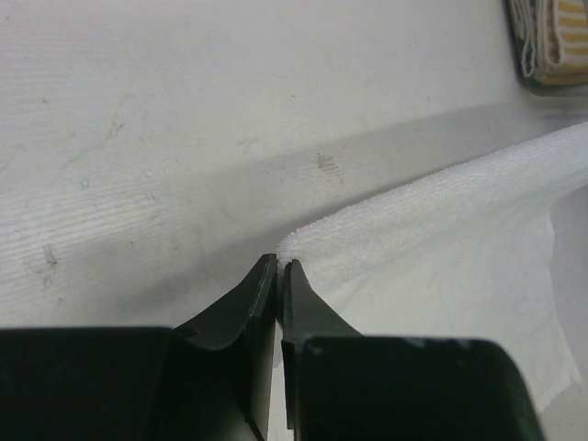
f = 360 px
Prompt: between the point at (376, 307) and the point at (249, 326) which is further from camera
Response: the point at (376, 307)

Prompt: I'm checking: the point at (171, 230) further than 10 cm from the camera?
Response: yes

Prompt: Is it more than 40 cm from the camera to the point at (185, 276)?
Response: no

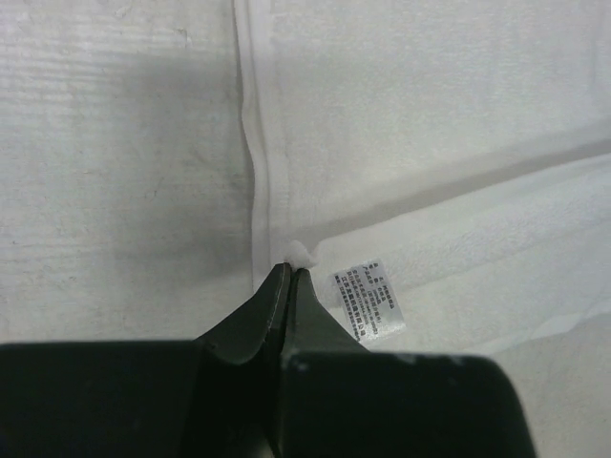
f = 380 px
Prompt: between the point at (84, 48) and the point at (357, 224) which is further from camera
Response: the point at (357, 224)

Prompt: I'm checking: the point at (308, 95) further than 10 cm from the camera?
Response: yes

Prompt: Is it more than 30 cm from the camera to the point at (92, 28)?
Response: no

